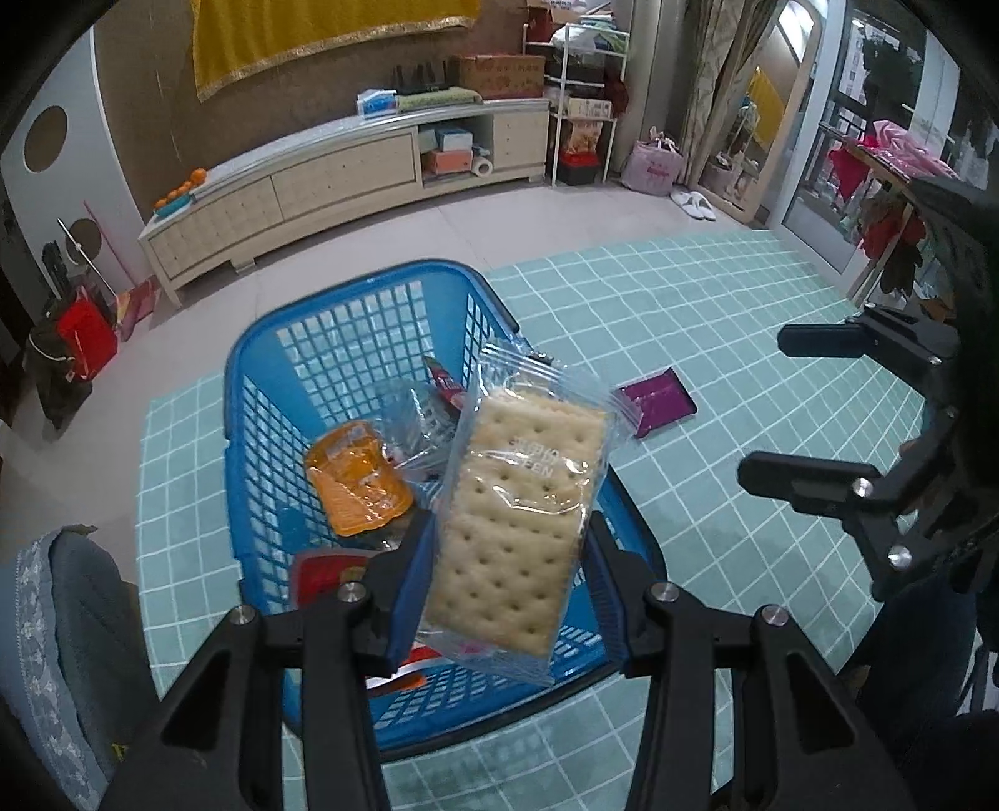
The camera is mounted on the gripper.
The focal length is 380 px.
Were the orange packet at (362, 491) and the snack packet at (536, 437) swapped, would the camera then see the orange packet at (362, 491) to the left or right of the snack packet at (536, 437)? Answer: Right
To crop this photo so the orange packet at (362, 491) is cut out but the purple foil packet at (664, 401) stays in, which side should be trimmed: right or left? Answer: Left
Suppose a radar at the camera lens pinged once. Would the echo off the purple foil packet at (664, 401) arrive before the echo off the snack packet at (536, 437)? Answer: No
In photo terms, if a rope tied to the purple foil packet at (664, 401) is pulled leftwards, does the purple foil packet at (664, 401) move toward the centre or away from the centre? Answer: Toward the centre
